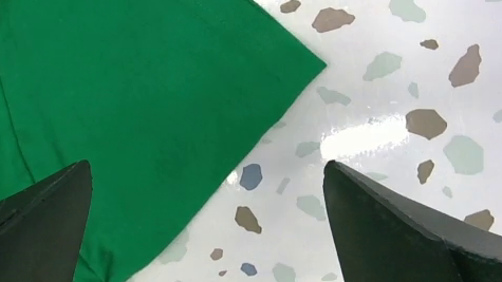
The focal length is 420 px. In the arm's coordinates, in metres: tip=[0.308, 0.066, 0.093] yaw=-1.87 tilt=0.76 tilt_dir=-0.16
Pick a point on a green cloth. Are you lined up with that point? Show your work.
Green cloth: at (86, 37)
Spot straight below the gripper: (227, 137)
Error right in the picture ≈ -0.077 m
Error up in the picture ≈ 0.054 m
Picture right, in the arm's axes = (cos(yaw), sin(yaw)) = (cos(-1.87), sin(-1.87)) = (-0.295, -0.956)
Picture up, in the arm's axes = (-sin(yaw), cos(yaw)) = (0.956, -0.295)
Move = error right · picture right + error up · picture up = -0.077 · (-0.295, -0.956) + 0.054 · (0.956, -0.295) = (0.074, 0.058) m
Goal = tip + move = (0.308, 0.066) + (0.074, 0.058) = (0.382, 0.124) m
Length of the move = √(0.074² + 0.058²) = 0.094 m
Lined up (within 0.02 m)? 0.094 ≥ 0.02, so no
